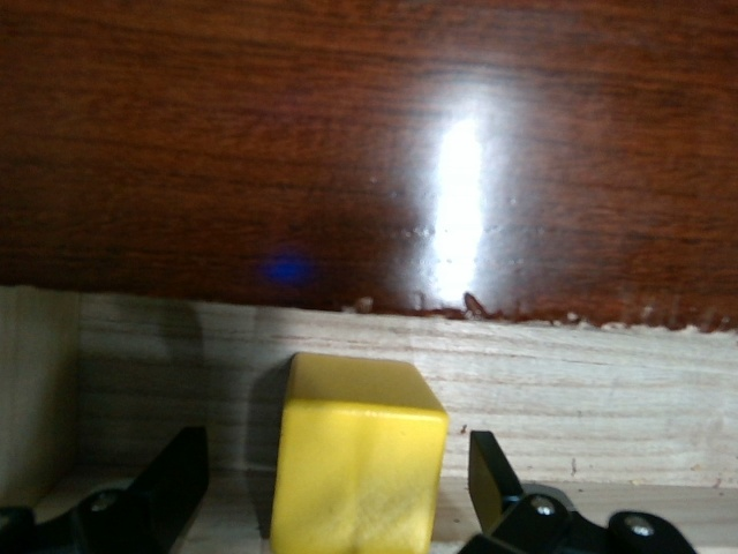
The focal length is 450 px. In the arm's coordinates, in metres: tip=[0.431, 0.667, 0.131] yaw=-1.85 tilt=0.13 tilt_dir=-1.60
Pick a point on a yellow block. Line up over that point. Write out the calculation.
Yellow block: pixel (364, 426)
Where the gripper would land: (342, 441)
Offset right in the image ~ 0.005 m
Offset up in the image ~ 0.019 m
Image right, in the arm's axes = (cos(yaw), sin(yaw)) = (cos(-1.85), sin(-1.85)) = (-0.276, -0.961)
Image up, in the arm's axes = (-sin(yaw), cos(yaw)) = (0.961, -0.276)
Move = offset right * image right + offset up * image up = 0.005 * (-0.276, -0.961) + 0.019 * (0.961, -0.276) = (0.017, -0.010) m
Goal = tip + move = (0.431, 0.667) + (0.017, -0.010) = (0.448, 0.657) m
Length of the move = sqrt(0.017**2 + (-0.010)**2) = 0.01972 m
Lined up already (within 0.02 m)? 0.01972 < 0.02, so yes
